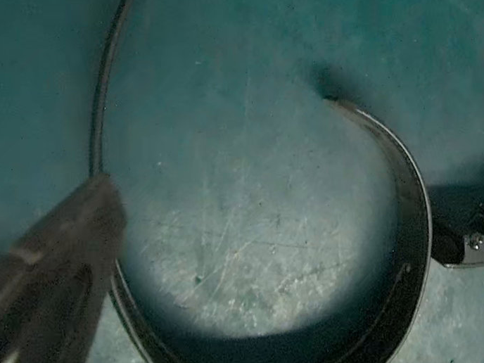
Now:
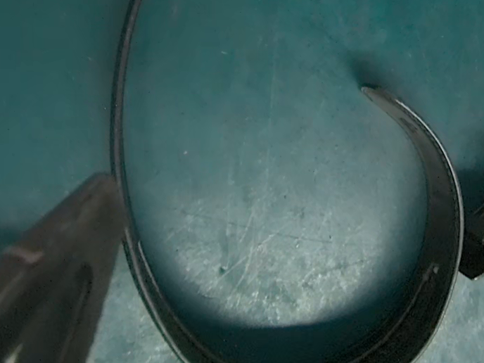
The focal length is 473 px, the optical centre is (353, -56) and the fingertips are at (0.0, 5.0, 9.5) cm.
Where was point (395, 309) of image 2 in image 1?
[371, 310]
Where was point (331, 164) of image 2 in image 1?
[306, 169]
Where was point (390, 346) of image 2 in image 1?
[366, 347]
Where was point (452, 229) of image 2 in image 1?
[421, 227]
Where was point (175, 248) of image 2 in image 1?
[150, 260]
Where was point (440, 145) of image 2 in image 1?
[405, 150]
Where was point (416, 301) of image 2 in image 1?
[391, 301]
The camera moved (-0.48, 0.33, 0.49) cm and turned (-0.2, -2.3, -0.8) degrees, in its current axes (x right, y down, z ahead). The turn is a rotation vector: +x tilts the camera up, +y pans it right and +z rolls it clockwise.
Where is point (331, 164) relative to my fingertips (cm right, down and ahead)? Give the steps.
In image 1: (306, 169)
Lens distortion: small
Without the rotation = (306, 169) rotated by (0.2, 2.3, 0.8) degrees = (322, 166)
Shift in x = 322 − 331 = -9 px, too small to triangulate
Estimated depth ≈ 26.1 cm
Right of the camera ≈ -1.2 cm
Down from the camera ≈ 11.4 cm
Offset = (right, down, depth) − fingertips = (-1.2, 11.4, 26.1) − (0.0, 5.0, 9.5) = (-1.2, 6.4, 16.6) cm
Would the fingertips close on that exact spot? no
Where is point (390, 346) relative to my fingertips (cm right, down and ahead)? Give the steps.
In image 1: (366, 347)
Lens distortion: small, but non-square pixels can throw off triangulation
Estimated depth ≈ 24.0 cm
Right of the camera ≈ 1.9 cm
Down from the camera ≈ 19.2 cm
Offset = (right, down, depth) − fingertips = (1.9, 19.2, 24.0) − (0.0, 5.0, 9.5) = (1.9, 14.2, 14.5) cm
Would the fingertips close on that exact spot? no
